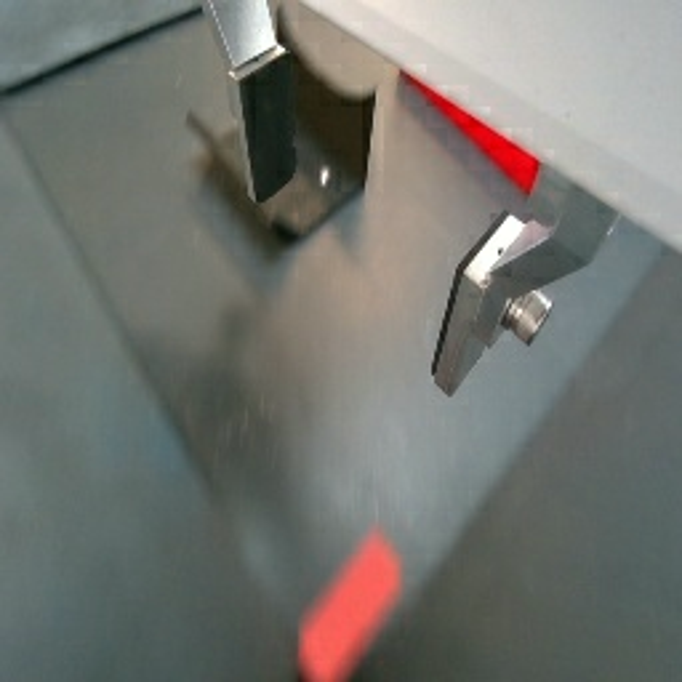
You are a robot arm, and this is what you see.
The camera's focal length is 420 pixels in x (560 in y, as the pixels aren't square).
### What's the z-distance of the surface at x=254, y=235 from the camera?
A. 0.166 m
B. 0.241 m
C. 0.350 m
C

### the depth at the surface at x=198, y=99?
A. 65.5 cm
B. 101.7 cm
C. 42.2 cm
C

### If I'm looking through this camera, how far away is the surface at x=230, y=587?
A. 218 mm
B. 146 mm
A

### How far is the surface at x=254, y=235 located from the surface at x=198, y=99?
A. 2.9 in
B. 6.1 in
B

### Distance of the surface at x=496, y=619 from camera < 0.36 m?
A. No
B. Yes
B

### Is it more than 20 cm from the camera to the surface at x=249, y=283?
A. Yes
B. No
A

